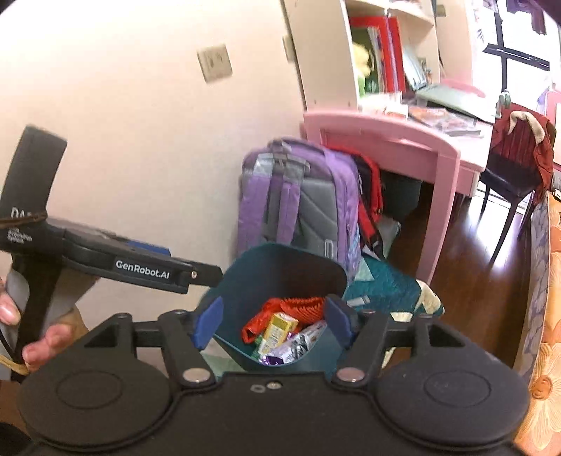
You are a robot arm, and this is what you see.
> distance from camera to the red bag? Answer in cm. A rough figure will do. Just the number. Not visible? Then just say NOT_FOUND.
72
